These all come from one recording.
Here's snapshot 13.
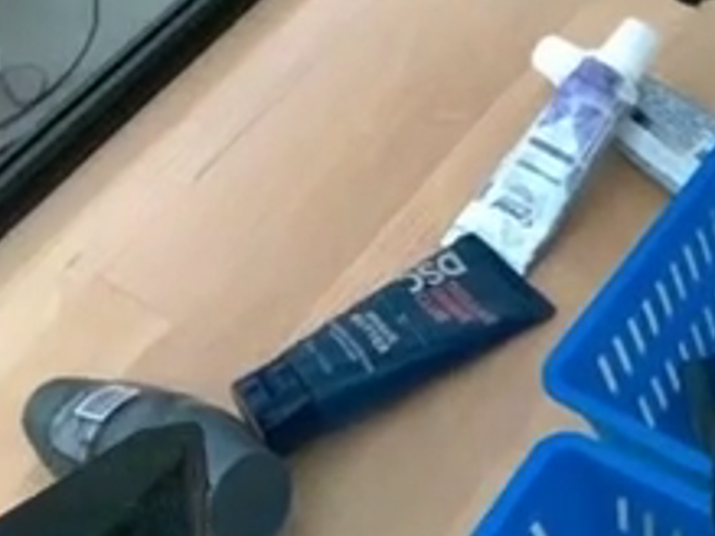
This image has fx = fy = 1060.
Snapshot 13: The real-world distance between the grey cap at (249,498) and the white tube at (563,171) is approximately 15.2 cm.
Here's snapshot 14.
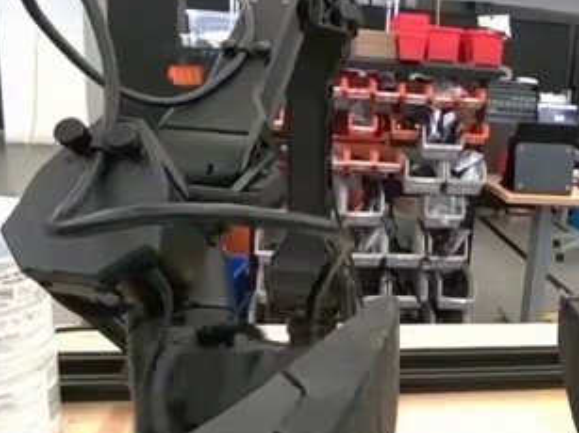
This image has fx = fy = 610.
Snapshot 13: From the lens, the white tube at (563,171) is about 35.9 cm away.
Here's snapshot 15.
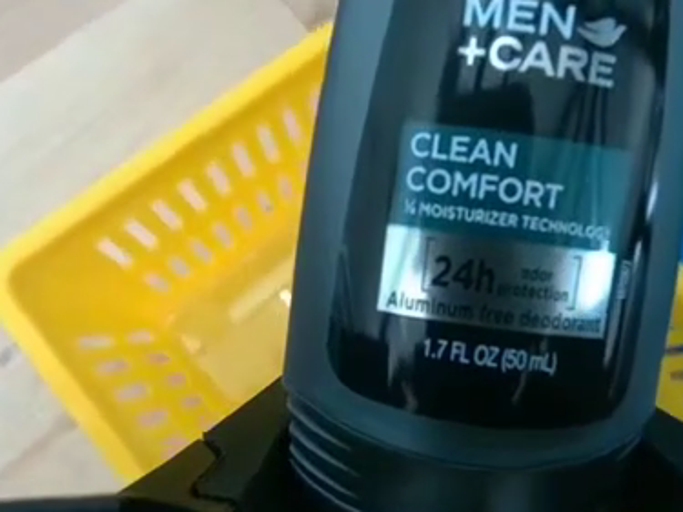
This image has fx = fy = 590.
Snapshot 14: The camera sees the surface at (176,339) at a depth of 31.1 cm.
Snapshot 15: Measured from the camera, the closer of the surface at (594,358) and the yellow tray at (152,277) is the surface at (594,358).
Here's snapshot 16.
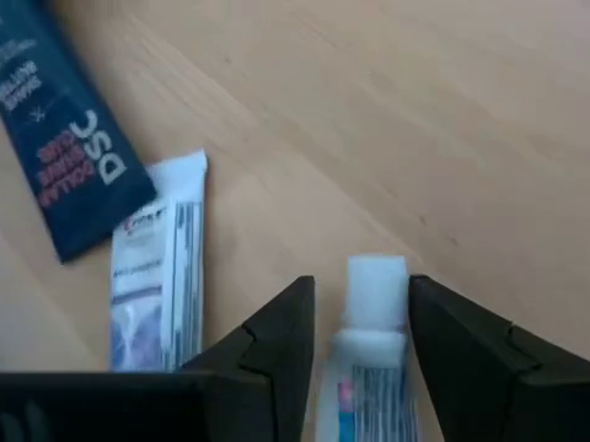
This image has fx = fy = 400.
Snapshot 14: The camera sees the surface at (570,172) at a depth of 213.7 cm.
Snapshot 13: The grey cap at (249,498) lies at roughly 29.9 cm from the camera.
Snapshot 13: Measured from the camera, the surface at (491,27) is 45.6 cm away.
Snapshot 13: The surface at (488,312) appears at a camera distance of 34.4 cm.
